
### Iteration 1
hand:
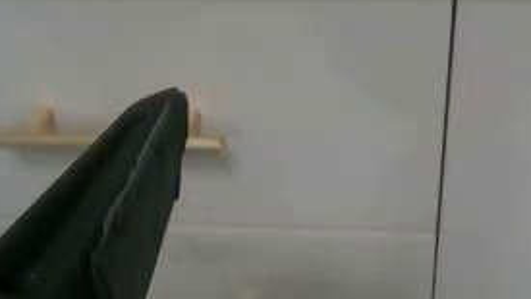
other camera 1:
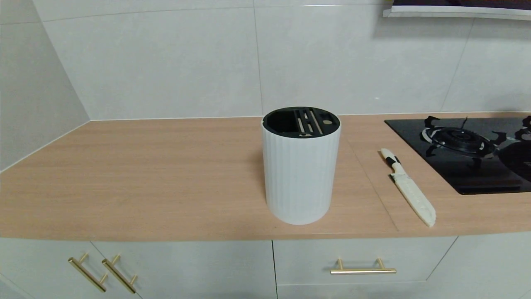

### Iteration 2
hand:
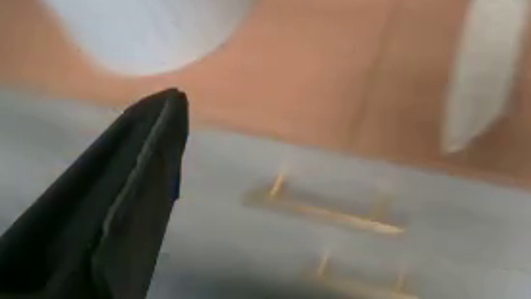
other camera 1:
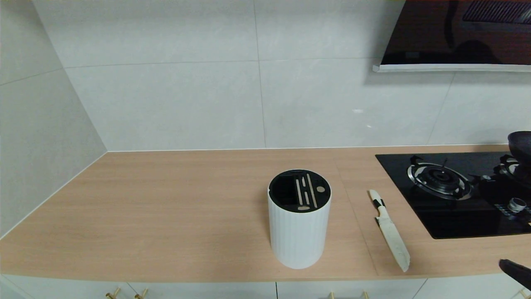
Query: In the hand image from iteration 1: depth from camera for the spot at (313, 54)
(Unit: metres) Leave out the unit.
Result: 0.36

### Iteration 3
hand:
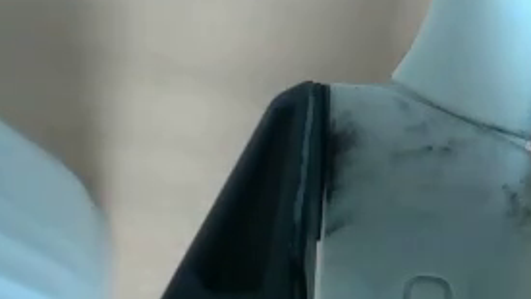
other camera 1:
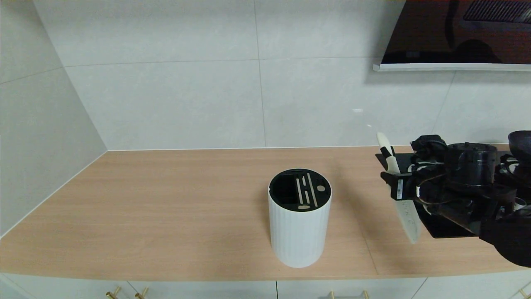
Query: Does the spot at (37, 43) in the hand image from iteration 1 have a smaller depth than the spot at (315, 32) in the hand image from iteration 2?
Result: yes
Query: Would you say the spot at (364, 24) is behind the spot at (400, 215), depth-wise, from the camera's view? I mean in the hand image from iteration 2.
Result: no
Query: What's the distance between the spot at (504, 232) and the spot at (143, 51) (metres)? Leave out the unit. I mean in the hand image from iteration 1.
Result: 0.29
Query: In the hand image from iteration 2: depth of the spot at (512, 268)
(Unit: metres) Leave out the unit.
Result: 0.66
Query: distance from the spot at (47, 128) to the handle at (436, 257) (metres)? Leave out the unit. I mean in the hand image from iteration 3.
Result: 0.33
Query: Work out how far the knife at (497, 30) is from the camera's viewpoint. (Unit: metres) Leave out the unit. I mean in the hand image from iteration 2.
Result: 0.43
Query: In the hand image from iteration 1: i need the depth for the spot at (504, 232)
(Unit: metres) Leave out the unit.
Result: 0.46
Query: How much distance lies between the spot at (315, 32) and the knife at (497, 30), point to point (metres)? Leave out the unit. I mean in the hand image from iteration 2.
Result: 0.14
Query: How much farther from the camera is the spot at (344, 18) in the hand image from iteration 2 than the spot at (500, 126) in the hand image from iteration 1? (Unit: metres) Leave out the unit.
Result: 0.11
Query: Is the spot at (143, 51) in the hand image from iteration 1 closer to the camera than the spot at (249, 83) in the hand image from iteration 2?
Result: yes
